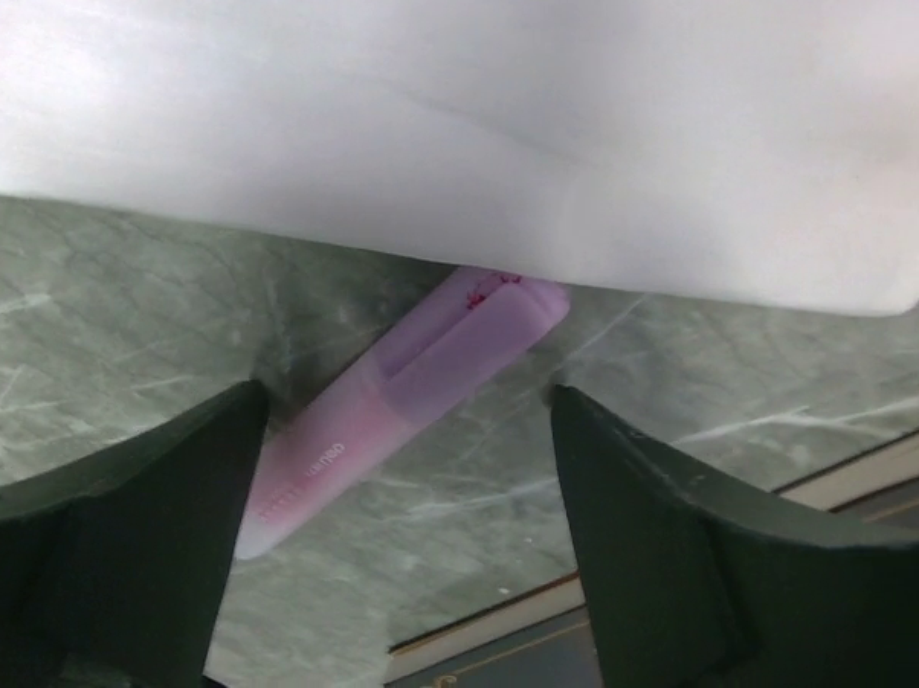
How far are the tips of the gripper jaws from the dark back cover at (551, 653)?
0.113 m
Which side of the fingers is the pink marker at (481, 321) on, and how far over?
0.016 m to the right
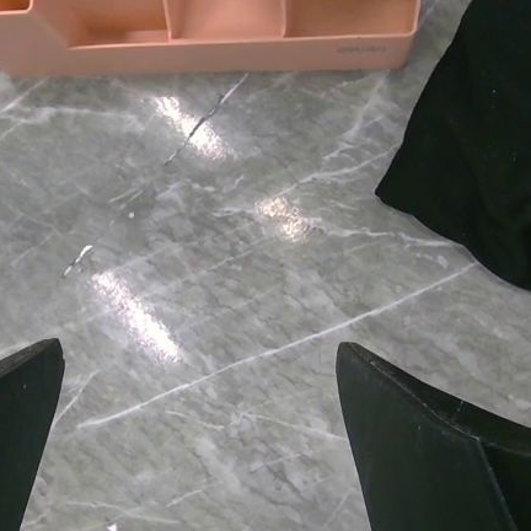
How far are the tips of the gripper jaws from the black cloth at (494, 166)?
0.246 m
